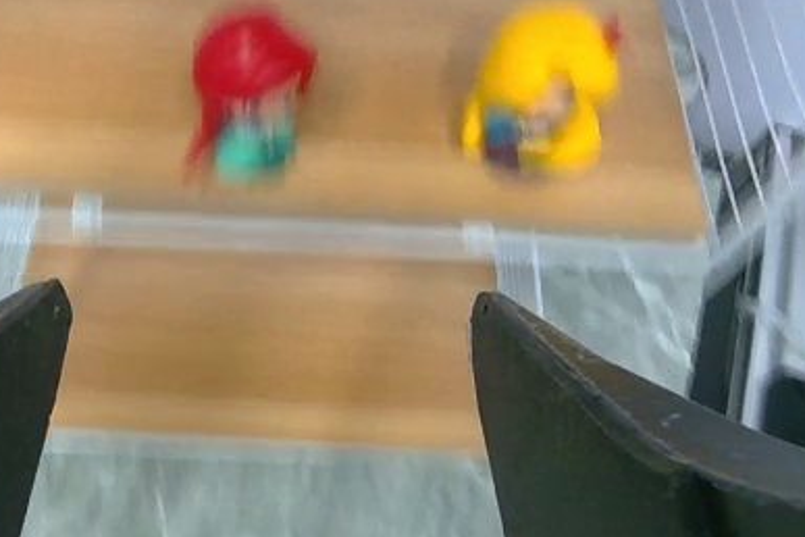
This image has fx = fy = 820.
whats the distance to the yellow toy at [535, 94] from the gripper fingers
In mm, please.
109 mm
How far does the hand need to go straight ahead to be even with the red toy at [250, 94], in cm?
8.0 cm
